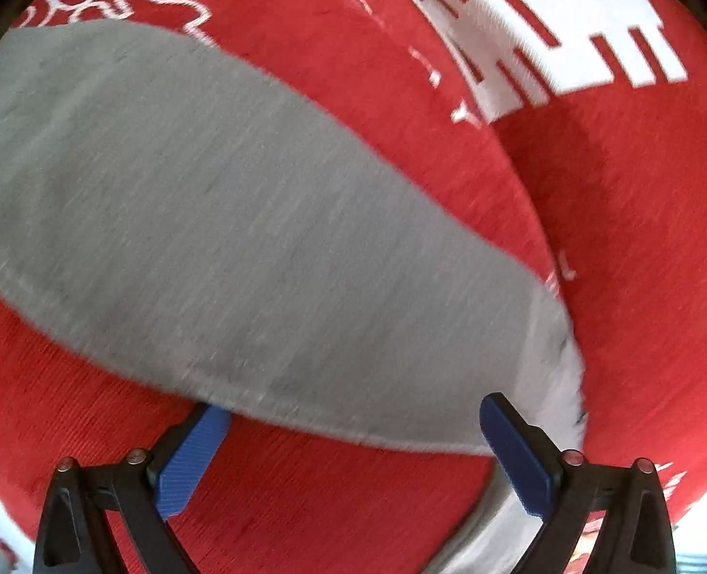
Report the depth value at the red cloth at column 303, row 508. I need it in centimeters. 10.8
I'd like the distance from the camera to the surface at column 359, row 467. I need it in centimeters. 12.5
Say the depth of the sleeve at column 255, row 229. I need it in centimeters. 10.7
what is distance of the surface at column 429, row 268 to the camera
I need it in centimeters. 15.7
